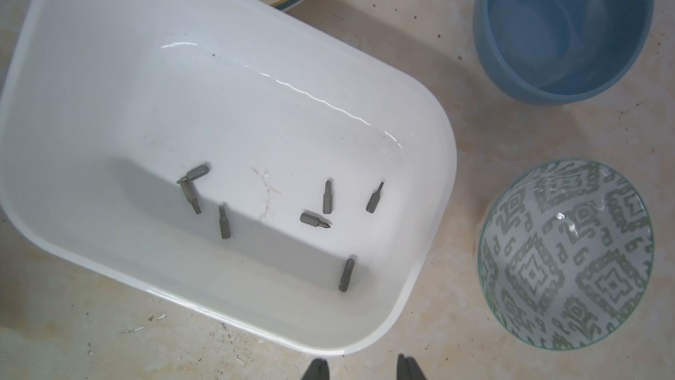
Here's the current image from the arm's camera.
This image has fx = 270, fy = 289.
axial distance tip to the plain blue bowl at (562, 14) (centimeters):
19.2
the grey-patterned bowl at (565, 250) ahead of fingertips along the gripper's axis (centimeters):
11.8
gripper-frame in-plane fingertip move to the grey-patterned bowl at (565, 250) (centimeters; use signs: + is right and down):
[+15.6, +3.6]
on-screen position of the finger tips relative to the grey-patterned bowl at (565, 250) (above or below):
below
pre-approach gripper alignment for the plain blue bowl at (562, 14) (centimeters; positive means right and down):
[+15.1, -12.2]
